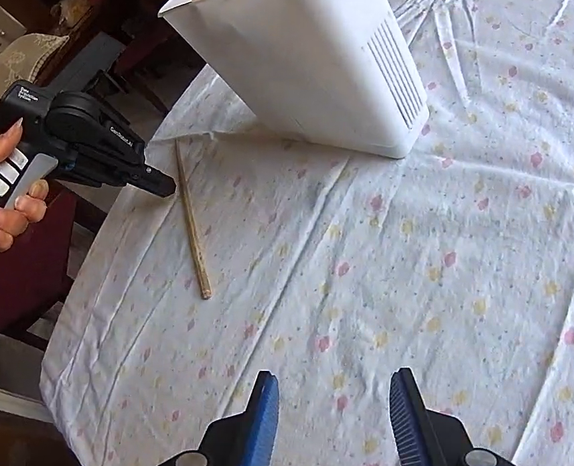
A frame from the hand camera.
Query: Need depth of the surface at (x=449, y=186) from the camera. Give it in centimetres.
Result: About 25.2 centimetres
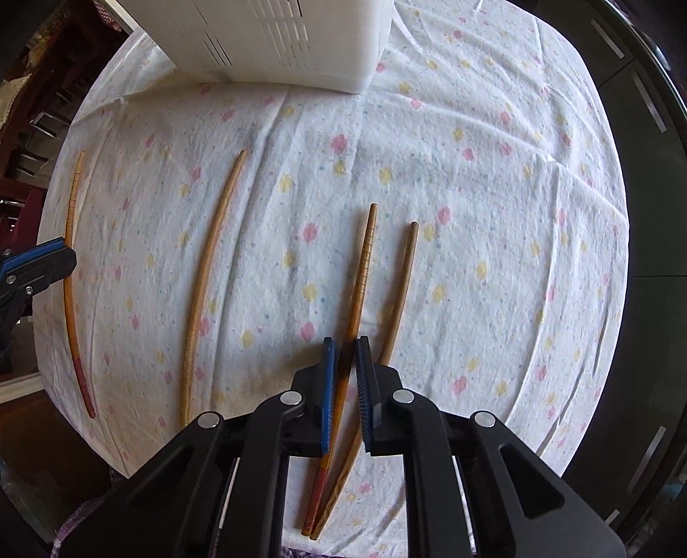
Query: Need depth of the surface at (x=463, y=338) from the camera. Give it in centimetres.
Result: About 12.6 centimetres
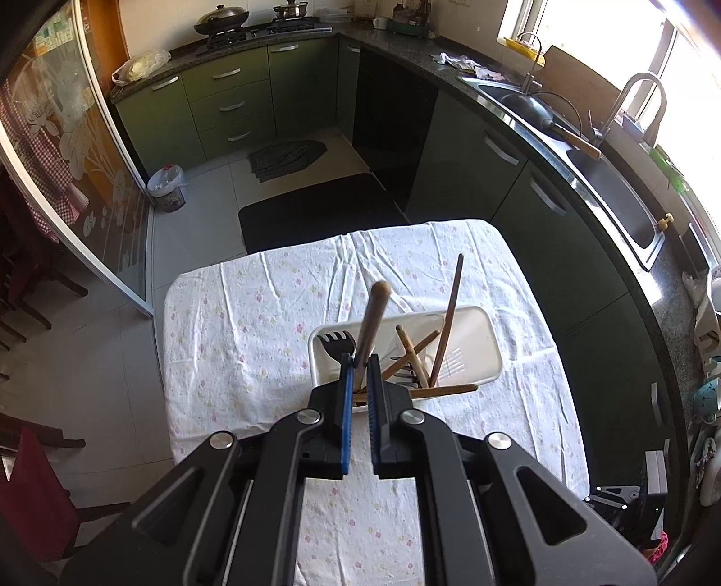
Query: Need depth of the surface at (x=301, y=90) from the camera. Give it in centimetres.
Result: About 128.2 centimetres
